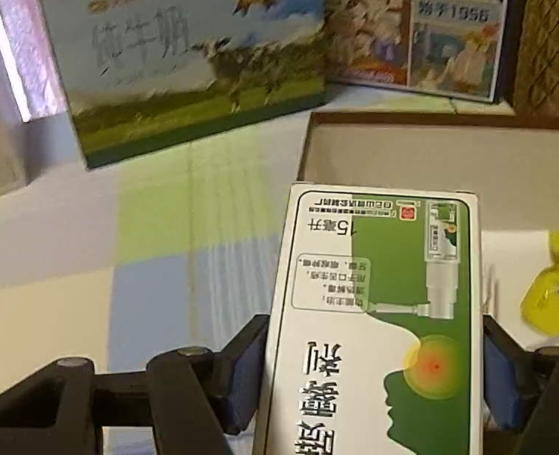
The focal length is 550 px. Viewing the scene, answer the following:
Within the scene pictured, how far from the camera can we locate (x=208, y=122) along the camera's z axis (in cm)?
57.8

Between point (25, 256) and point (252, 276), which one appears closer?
point (252, 276)

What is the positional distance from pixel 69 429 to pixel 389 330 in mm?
82

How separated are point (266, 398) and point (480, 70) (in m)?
0.539

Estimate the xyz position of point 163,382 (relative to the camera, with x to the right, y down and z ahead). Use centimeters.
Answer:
(-2.1, 2.7, 9.4)

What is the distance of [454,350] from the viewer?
12.8 cm

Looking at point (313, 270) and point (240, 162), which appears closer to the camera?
point (313, 270)

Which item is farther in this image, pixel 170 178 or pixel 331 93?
pixel 331 93

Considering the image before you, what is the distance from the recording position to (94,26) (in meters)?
0.468

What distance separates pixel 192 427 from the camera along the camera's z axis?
3.10 inches

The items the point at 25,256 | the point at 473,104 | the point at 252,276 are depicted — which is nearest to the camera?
the point at 252,276

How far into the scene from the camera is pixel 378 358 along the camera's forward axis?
0.429 feet

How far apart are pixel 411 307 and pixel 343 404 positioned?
0.030 meters

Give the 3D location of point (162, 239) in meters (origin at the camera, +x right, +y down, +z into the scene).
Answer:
(-0.104, 0.011, 0.485)

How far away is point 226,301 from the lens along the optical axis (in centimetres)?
43.0

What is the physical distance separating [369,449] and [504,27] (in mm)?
527

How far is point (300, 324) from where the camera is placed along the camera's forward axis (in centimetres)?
13.8

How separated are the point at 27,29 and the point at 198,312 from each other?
125.3cm

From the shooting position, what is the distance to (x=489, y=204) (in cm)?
43.0

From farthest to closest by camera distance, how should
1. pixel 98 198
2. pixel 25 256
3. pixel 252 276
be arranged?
1. pixel 98 198
2. pixel 25 256
3. pixel 252 276

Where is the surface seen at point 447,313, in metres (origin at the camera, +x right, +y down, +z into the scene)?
(0.041, 0.022, 0.133)

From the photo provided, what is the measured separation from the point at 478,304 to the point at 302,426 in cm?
5.3

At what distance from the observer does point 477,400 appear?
0.122 meters
